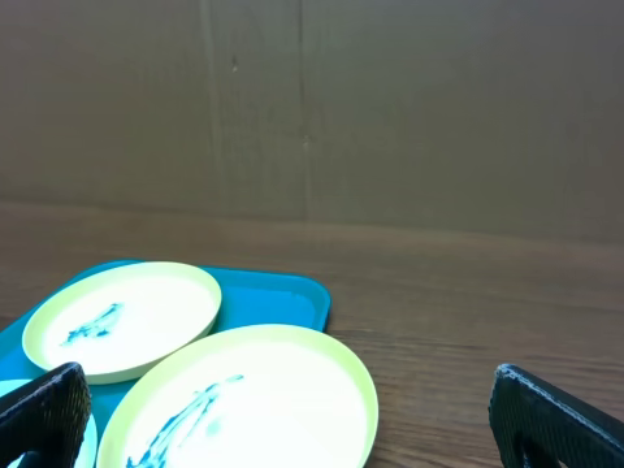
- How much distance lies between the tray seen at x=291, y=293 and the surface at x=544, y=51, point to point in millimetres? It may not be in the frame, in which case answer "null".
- approximately 397 millimetres
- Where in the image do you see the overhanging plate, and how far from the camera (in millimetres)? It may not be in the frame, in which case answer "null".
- x=246, y=403, 315 millimetres
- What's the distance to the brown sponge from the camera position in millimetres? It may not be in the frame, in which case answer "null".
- null
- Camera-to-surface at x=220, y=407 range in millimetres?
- approximately 310 millimetres
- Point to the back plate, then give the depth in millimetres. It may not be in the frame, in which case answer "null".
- x=122, y=319, 416 millimetres
